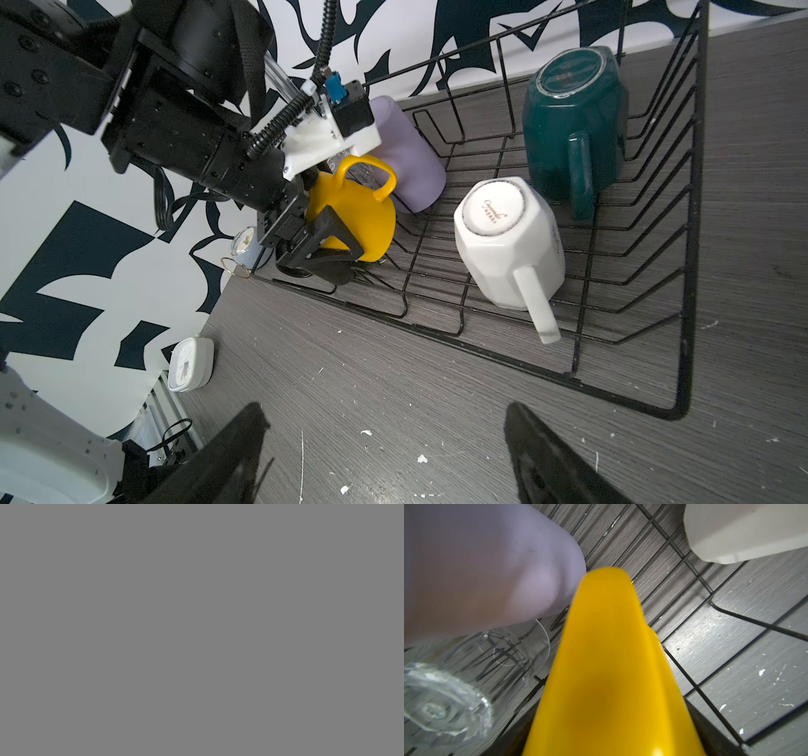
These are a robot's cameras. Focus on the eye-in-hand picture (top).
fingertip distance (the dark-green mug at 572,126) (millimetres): 249
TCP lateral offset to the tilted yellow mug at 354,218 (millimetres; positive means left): 30
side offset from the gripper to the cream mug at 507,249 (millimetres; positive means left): -90
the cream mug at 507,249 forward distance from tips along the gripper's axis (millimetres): 119
